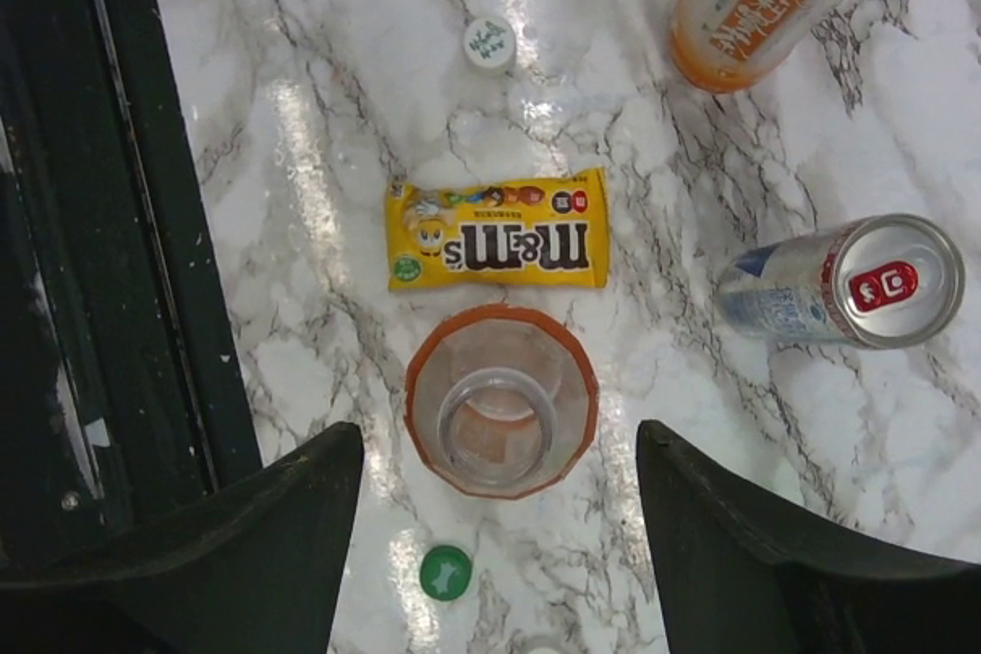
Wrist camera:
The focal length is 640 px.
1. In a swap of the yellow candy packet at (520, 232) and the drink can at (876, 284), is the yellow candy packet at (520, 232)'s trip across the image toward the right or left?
right
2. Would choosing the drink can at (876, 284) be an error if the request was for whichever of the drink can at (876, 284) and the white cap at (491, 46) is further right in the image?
no
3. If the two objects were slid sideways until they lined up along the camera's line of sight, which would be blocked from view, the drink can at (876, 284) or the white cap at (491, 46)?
the white cap
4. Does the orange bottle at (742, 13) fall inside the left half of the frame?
no
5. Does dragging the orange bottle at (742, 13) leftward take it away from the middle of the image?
no
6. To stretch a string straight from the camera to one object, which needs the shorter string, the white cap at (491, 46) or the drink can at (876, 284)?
the drink can
